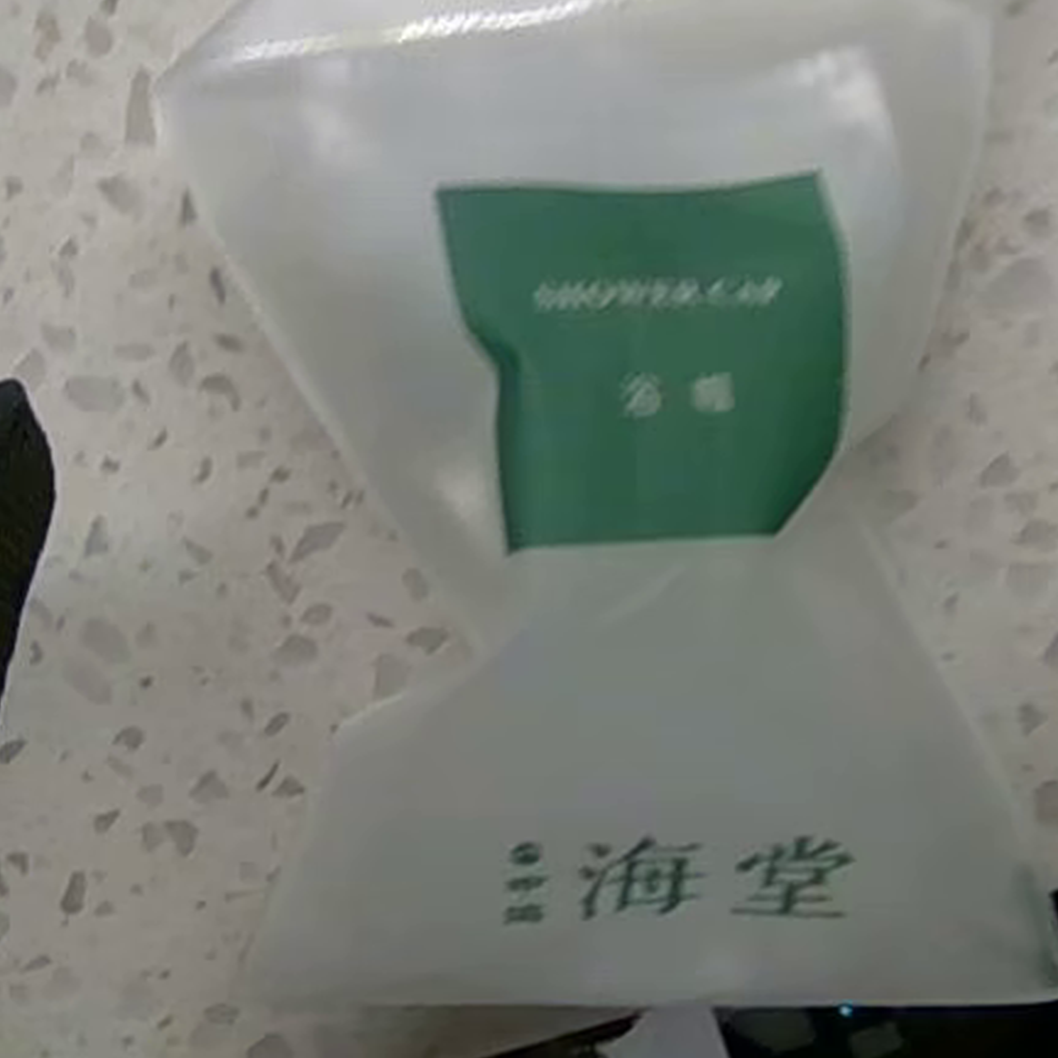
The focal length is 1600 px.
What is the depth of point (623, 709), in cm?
10.9
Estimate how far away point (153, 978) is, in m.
0.158
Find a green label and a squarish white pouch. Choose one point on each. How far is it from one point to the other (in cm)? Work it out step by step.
Green label: at (647, 297), depth ≈ 11.0 cm
Squarish white pouch: at (581, 157), depth ≈ 11.5 cm
Difference in the image plane ≈ 1.2 cm
Depth difference = 11.5 − 11.0 = 0.5 cm
Distance = √(difference in the image plane² + depth difference²) = √(1.2² + 0.5²) = 1.3 cm
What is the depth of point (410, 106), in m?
0.118
